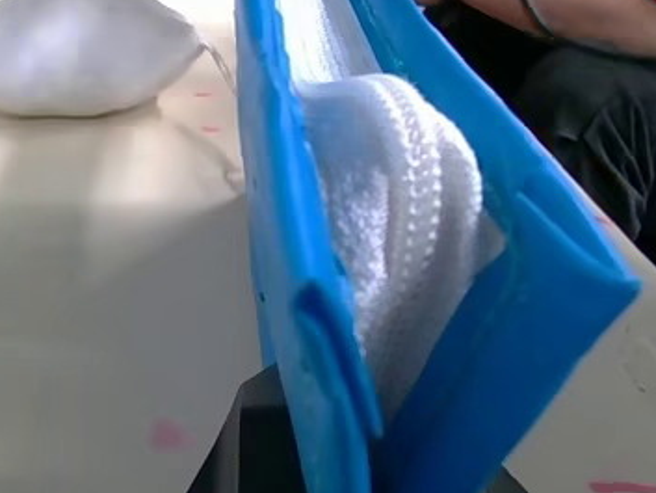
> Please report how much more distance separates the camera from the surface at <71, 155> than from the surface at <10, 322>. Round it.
8 centimetres
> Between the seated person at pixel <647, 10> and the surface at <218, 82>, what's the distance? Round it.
66 centimetres
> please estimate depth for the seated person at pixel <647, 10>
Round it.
81 centimetres
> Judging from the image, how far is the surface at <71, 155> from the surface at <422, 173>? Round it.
19 centimetres
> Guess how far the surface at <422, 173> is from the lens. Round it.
7 centimetres
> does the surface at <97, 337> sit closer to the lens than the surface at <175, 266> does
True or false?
true
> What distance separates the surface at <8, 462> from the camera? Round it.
12 centimetres
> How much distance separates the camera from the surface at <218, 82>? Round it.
30 centimetres
